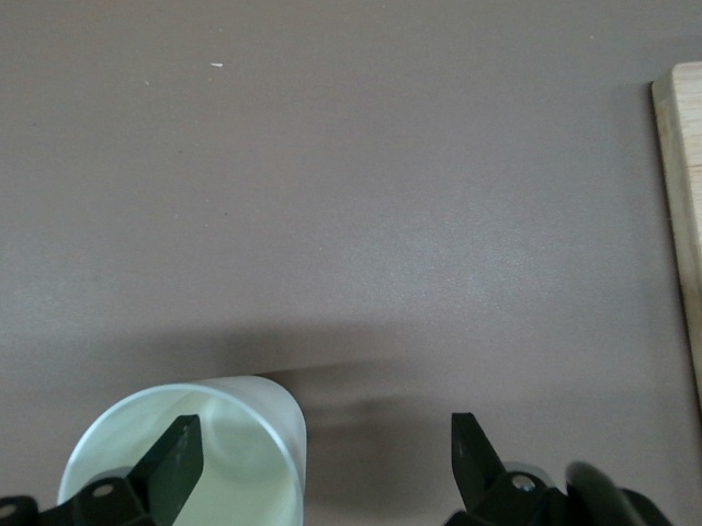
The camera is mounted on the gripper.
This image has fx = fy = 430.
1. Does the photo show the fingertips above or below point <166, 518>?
Above.
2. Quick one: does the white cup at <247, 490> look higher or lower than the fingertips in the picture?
Lower.
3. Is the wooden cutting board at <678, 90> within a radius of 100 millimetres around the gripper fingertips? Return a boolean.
False
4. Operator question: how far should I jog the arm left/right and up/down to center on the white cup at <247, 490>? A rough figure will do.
41 millimetres left; 55 millimetres down.
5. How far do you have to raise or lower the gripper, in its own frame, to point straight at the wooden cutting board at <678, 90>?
140 millimetres up.
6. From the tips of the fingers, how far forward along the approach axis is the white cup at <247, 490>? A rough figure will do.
35 millimetres.
